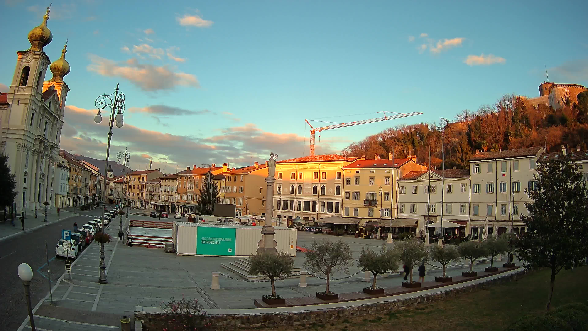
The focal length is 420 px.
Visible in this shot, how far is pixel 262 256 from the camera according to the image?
1698 centimetres

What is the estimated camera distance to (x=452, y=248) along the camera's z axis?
23297mm

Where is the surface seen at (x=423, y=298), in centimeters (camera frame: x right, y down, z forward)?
(568, 584, 1861)

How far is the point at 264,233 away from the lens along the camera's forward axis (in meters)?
25.0

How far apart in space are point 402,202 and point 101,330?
53.4 meters

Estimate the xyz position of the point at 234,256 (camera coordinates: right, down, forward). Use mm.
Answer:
(-4637, 7078, 33156)

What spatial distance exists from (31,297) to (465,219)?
4903 cm

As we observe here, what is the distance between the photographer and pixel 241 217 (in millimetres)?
46969

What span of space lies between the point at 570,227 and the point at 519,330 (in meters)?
8.77

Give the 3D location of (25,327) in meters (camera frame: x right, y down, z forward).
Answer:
(-7.99, 4.82, 12.60)

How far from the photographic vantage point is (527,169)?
158 feet

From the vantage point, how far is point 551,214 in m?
16.5

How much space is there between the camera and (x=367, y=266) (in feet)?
62.1

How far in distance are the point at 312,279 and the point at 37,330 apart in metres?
14.4

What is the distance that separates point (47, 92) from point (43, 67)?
31.8ft

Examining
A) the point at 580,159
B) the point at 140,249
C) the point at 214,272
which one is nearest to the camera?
the point at 214,272

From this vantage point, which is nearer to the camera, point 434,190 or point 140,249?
point 140,249

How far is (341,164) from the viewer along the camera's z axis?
238 feet

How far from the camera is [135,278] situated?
22.1 m

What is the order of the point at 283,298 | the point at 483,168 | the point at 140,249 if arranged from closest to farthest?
the point at 283,298 < the point at 140,249 < the point at 483,168

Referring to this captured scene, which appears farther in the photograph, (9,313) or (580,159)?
(580,159)

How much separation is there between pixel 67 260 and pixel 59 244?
673 cm

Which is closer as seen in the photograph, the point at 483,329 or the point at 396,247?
the point at 483,329
